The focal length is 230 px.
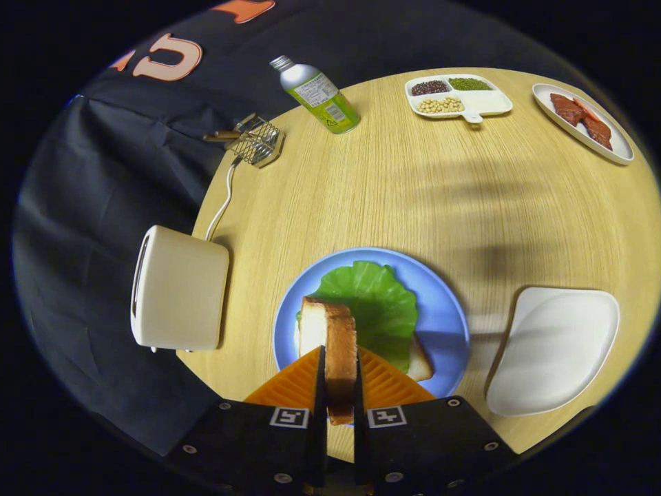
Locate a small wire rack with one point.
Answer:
(255, 140)

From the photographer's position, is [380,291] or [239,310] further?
[239,310]

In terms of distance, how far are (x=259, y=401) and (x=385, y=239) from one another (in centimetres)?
21.2

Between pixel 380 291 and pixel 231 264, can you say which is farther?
pixel 231 264

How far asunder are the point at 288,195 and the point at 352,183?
0.397ft

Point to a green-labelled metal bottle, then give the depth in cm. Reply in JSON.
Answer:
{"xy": [317, 96], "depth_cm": 25.7}

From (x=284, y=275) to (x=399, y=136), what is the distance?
0.282m

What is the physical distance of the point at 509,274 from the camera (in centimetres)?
15.6

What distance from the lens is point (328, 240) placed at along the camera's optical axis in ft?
0.940

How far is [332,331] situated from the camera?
0.118 meters

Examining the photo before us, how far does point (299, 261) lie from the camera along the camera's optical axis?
0.303m

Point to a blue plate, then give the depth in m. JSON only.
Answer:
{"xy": [444, 302], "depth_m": 0.164}

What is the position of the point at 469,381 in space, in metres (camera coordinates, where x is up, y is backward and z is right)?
(-0.139, -0.142, 0.127)

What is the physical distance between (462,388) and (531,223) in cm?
19.2

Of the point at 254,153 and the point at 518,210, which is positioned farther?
the point at 254,153

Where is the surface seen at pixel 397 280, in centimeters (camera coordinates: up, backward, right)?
(-3.3, -19.8, 6.1)

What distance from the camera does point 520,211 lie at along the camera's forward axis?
162mm

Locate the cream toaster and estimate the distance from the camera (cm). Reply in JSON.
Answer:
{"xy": [180, 297], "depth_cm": 29.6}

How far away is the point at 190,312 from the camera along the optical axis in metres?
0.307

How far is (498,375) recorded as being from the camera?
4.84 inches

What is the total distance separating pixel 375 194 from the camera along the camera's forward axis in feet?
0.879
